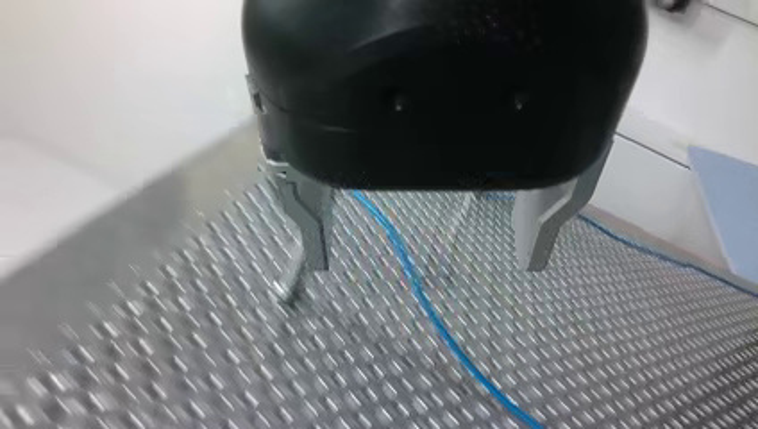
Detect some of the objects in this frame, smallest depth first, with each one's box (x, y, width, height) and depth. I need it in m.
1. blue cable: [486, 193, 272, 106]; 0.714 m
2. light blue panel: [688, 147, 70, 135]; 1.085 m

